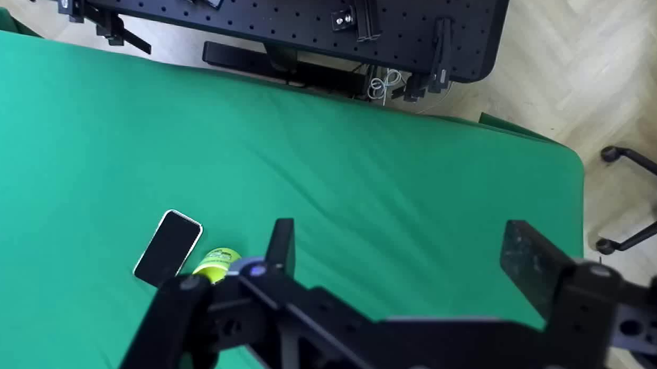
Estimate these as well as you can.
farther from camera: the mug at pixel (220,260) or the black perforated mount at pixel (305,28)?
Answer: The mug.
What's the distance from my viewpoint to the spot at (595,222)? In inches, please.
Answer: The spot at (595,222) sits about 64.2in away.
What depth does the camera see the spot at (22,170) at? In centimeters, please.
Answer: Close to 69.0cm.
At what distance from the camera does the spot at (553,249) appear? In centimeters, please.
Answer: Looks like 13.0cm.
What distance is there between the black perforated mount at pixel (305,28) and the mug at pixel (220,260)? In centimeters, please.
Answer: Looks like 41.0cm.
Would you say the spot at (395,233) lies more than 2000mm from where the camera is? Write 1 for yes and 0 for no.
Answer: 0
